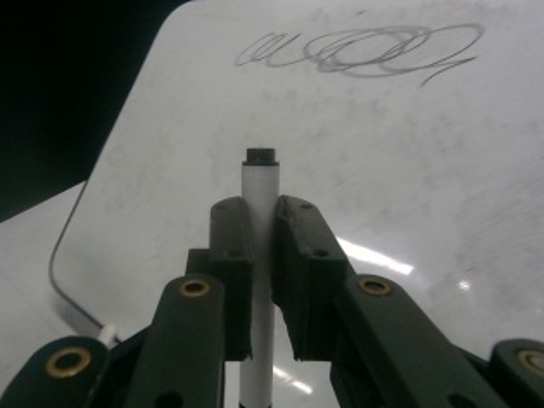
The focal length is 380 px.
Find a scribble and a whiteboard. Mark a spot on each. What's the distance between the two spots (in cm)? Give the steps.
Scribble: pixel (275, 51), depth: about 27.8 cm
Whiteboard: pixel (417, 101), depth: about 20.8 cm
Offset across the image: about 9.0 cm
Depth offset = 27.8 - 20.8 = 7.0 cm
Total distance = sqrt(offset across the image^2 + depth offset^2) = sqrt(9.0^2 + 7.0^2) = 11.4 cm
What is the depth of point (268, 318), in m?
0.106
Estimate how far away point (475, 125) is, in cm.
18.8
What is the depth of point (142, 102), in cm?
34.7
